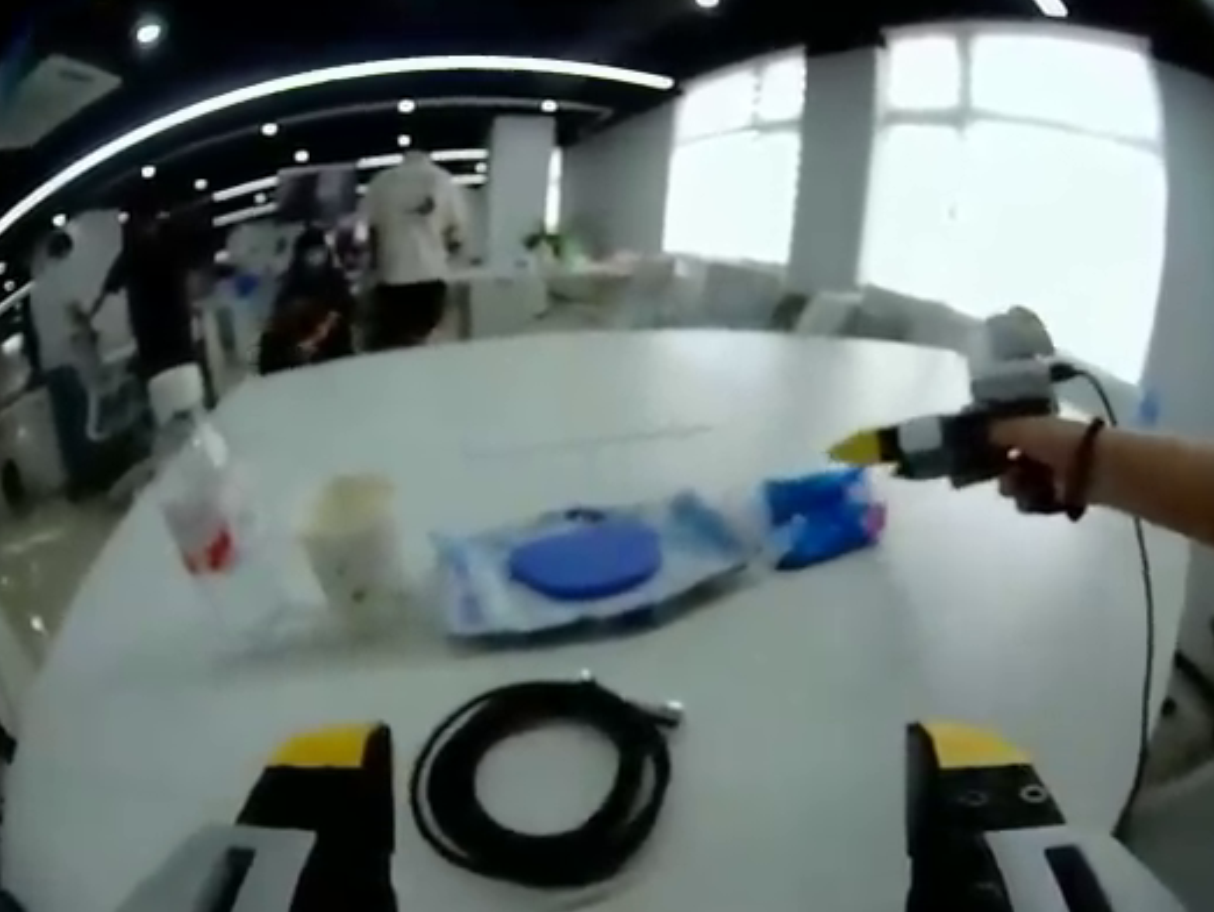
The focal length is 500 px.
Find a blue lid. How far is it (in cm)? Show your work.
Location: (580, 561)
Edges: (510, 557), (661, 557)
Span in pixels = 661 - 510 = 151 px
True span ≈ 10.3 cm
Distance from the camera = focal length * true span / span in pixels = 500 * 10.3 / 151 = 34.1 cm
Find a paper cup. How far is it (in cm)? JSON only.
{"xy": [354, 540], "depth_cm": 23.0}
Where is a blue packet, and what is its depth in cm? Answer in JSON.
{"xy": [824, 515], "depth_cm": 39.7}
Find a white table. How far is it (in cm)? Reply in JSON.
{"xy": [812, 673], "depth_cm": 27.2}
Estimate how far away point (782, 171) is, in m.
2.783
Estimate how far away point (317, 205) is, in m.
2.047
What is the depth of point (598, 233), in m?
5.190
